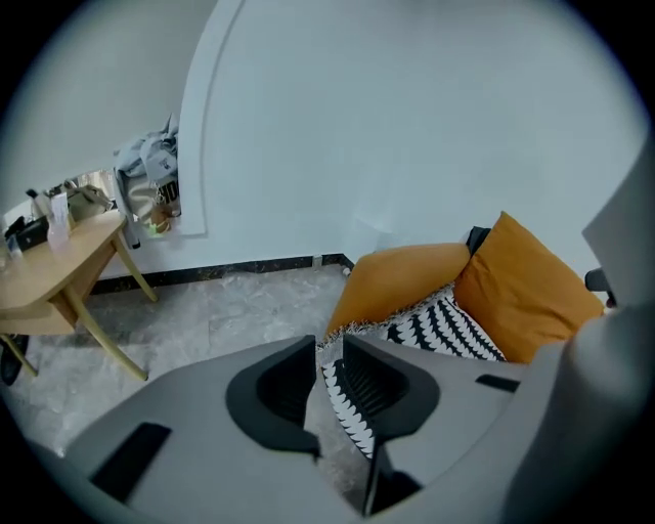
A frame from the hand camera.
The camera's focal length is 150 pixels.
Weighing the spot at pixel 219,146 against the spot at pixel 336,174 for camera distance, the nearer is the spot at pixel 219,146.
Seen from the camera, the spot at pixel 213,146 lies at a depth of 45 cm.
From the lens, the spot at pixel 463,265 is about 43 cm away.
The spot at pixel 213,294 sits 69 cm from the camera.
